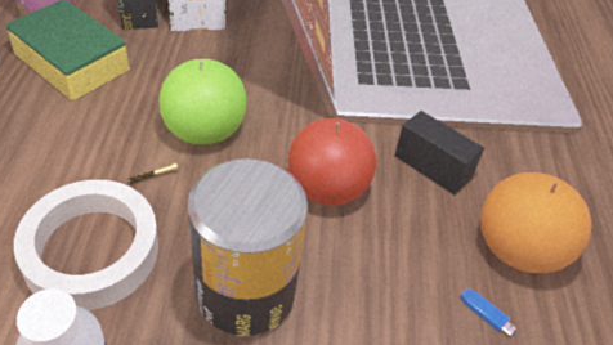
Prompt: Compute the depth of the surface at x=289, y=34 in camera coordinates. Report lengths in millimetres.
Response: 680

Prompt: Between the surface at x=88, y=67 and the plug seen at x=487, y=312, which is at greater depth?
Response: surface at x=88, y=67

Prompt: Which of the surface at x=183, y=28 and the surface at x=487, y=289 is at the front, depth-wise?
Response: surface at x=487, y=289

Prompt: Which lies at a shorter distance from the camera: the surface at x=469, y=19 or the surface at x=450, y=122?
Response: surface at x=450, y=122

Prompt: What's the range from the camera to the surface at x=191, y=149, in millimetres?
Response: 549

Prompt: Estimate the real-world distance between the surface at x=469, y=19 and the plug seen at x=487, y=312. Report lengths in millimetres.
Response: 372

